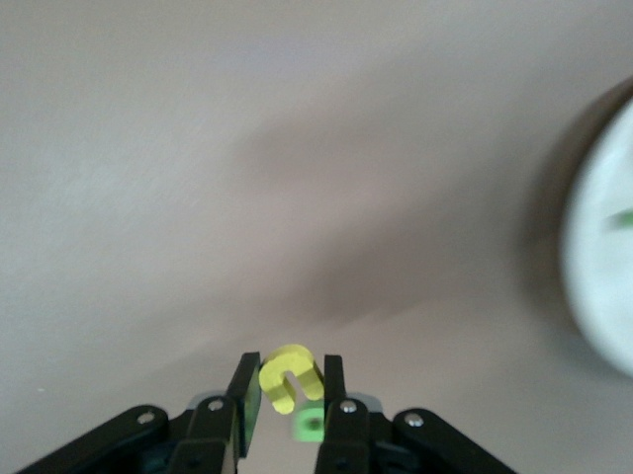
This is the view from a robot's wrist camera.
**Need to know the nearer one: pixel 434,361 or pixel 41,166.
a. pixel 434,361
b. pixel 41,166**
b.

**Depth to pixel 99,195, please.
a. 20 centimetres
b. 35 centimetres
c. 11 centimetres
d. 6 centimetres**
a.

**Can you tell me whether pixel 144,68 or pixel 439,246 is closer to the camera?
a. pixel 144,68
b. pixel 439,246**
a.

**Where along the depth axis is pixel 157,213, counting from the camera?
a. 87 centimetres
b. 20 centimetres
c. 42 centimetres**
b.

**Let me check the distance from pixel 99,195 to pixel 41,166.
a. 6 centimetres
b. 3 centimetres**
b.

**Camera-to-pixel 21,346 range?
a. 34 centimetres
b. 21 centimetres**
b.

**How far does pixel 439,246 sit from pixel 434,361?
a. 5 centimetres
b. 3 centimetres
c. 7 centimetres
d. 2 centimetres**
c.

